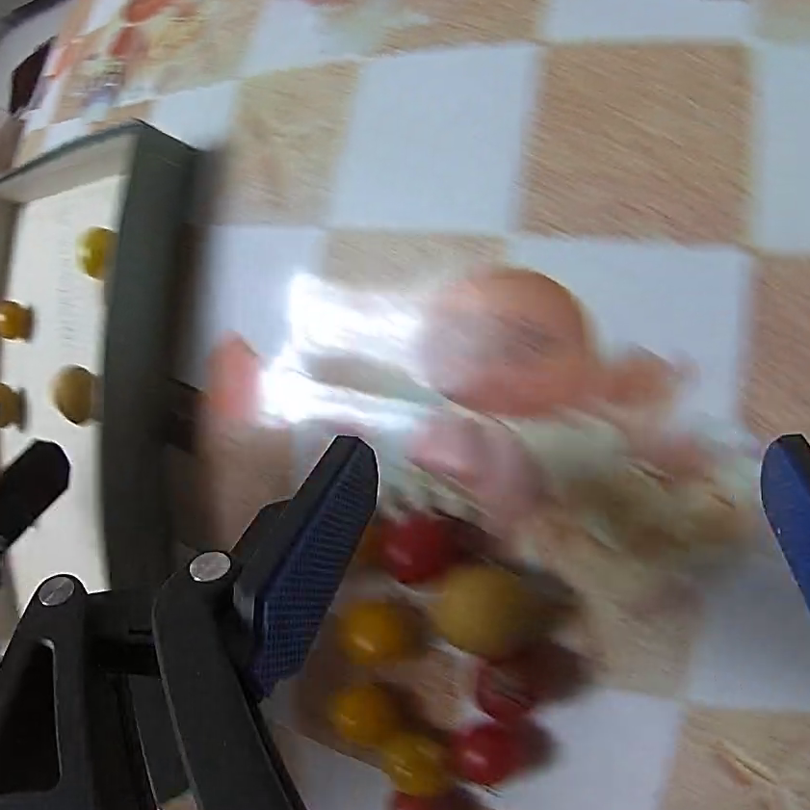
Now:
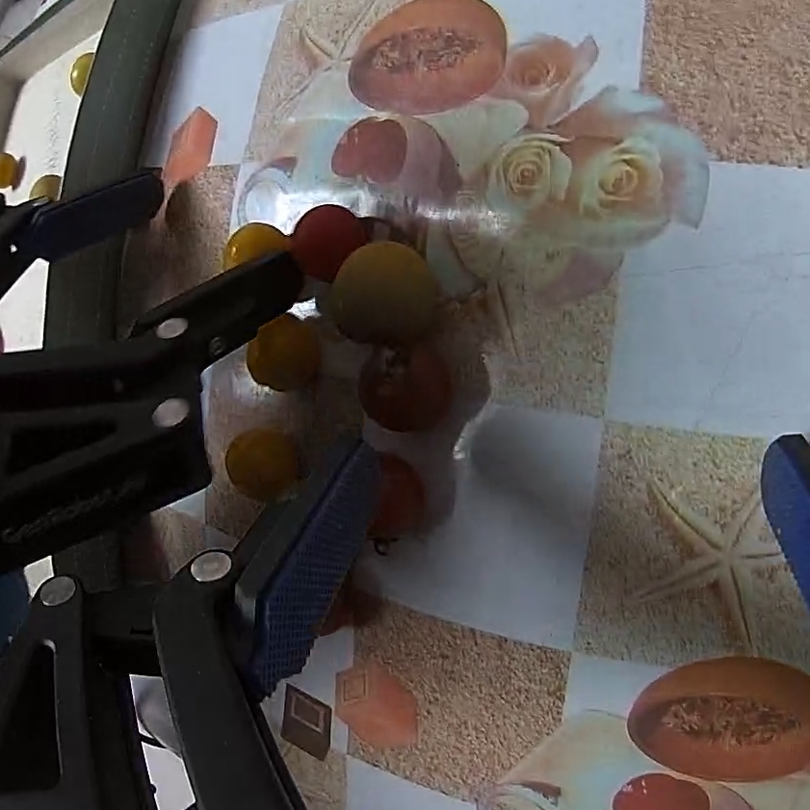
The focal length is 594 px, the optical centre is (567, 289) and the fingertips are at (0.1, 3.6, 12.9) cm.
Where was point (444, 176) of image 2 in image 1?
[529, 487]
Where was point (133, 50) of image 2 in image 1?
[148, 241]
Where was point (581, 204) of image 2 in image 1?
[671, 532]
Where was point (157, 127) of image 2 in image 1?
[187, 337]
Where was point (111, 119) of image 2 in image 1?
[134, 323]
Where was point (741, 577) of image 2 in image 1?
[784, 796]
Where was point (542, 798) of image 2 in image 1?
out of view
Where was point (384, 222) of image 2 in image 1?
[470, 525]
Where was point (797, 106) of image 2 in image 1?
out of view
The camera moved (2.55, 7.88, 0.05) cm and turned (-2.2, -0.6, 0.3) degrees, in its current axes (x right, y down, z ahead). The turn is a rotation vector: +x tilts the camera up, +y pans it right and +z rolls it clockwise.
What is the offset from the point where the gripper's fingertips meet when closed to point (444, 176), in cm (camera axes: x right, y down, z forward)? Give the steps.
In image 1: (529, 487)
Lens distortion: small
Without the rotation = (529, 487) rotated by (2.2, 0.6, -0.3) degrees = (537, 462)
Disparity in y = 462 - 176 = 286 px
Pixels from centre = 462 - 289 = 173 px
Depth = (focal length · move down - pixels from centre · move ahead) / disparity = (594 · 7.88 - 173 · 0.05) / 286 = (4680.72 - 8.65) / 286 = 4672.07 / 286 = 16.3 cm
Right of the camera ≈ -3.5 cm
Down from the camera ≈ -3.2 cm
From the fingertips = (right, down, depth) - fingertips = (-3.5, -3.2, 16.3) - (0.1, 3.6, 12.9) = (-3.6, -6.8, 3.4) cm
Would the fingertips close on that exact spot? no
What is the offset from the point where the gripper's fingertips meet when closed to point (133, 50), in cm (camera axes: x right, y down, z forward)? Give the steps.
In image 1: (148, 241)
Lens distortion: too large to triangulate
Depth ≈ 18.5 cm
Right of the camera ≈ -18.3 cm
Down from the camera ≈ -10.1 cm
From the fingertips = (right, down, depth) - fingertips = (-18.3, -10.1, 18.5) - (0.1, 3.6, 12.9) = (-18.4, -13.7, 5.6) cm
Would the fingertips close on that exact spot? no
